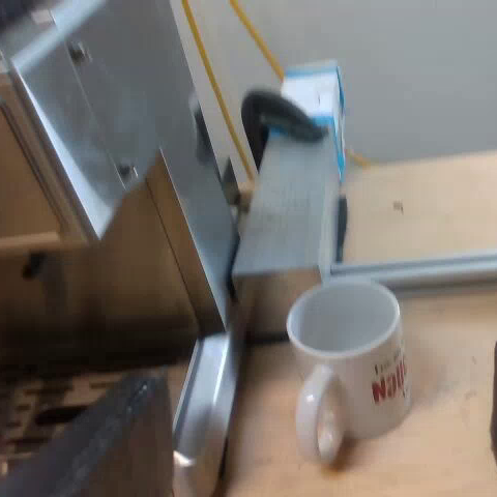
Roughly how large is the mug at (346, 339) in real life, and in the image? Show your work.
Actual size ≈ 11.5 cm
Endpoints: (341, 281), (355, 437)
Apparent size = sqrt((355 - 341)^2 + (437 - 281)^2) = 157 px
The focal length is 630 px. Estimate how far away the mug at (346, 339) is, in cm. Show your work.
Depth = focal length * actual size / apparent size = 630 * 11.5 / 157 = 46.1 cm
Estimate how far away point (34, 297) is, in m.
0.510
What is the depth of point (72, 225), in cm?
32.8
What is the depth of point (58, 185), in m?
0.315
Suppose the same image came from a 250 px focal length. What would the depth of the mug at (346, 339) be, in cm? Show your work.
Depth = focal length * actual size / apparent size = 250 * 11.5 / 157 = 18.3 cm
